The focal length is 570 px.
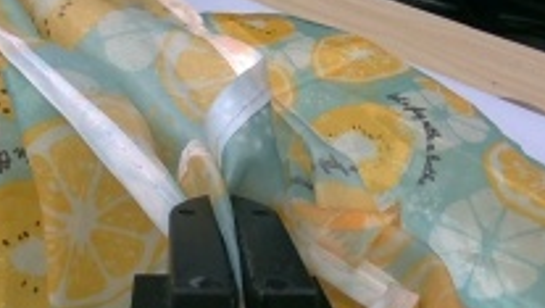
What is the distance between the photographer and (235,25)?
33.7 cm

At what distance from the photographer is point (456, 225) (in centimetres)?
23.9

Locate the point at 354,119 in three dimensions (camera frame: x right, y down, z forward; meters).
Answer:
(0.035, -0.015, 0.271)

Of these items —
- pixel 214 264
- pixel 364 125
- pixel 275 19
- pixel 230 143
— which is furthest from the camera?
pixel 275 19

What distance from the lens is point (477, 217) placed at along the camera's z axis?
24.0cm

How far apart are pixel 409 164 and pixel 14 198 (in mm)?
166

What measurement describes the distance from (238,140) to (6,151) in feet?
0.219

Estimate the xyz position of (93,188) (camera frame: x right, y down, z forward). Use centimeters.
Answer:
(-4.3, 0.8, 13.1)

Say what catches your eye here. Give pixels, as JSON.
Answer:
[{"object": "fruit-print bag", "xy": [130, 132]}]

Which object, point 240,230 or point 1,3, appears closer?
point 240,230

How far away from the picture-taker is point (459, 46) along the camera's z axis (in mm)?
419

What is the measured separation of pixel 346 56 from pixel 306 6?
0.144 meters

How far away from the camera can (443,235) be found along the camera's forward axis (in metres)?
0.237

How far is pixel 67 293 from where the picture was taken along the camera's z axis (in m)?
0.136

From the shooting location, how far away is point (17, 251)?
148mm

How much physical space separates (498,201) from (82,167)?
17.3cm

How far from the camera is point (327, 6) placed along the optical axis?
443 millimetres

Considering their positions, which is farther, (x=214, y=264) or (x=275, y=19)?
(x=275, y=19)
